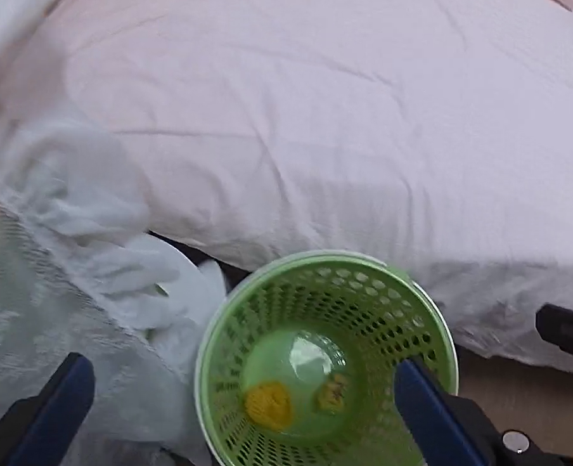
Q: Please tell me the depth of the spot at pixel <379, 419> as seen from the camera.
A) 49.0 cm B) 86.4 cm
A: A
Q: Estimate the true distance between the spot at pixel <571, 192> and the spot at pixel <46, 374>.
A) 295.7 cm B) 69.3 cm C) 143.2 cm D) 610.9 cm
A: B
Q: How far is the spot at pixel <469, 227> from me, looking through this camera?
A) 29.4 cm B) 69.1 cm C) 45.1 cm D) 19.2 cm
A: C
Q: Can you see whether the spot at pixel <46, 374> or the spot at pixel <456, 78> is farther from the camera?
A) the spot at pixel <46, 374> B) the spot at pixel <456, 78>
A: B
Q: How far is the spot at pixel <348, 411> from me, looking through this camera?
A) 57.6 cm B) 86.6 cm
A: A
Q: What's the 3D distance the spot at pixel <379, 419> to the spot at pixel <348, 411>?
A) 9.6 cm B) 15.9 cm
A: A
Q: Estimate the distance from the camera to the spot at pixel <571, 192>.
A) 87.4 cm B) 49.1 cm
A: B
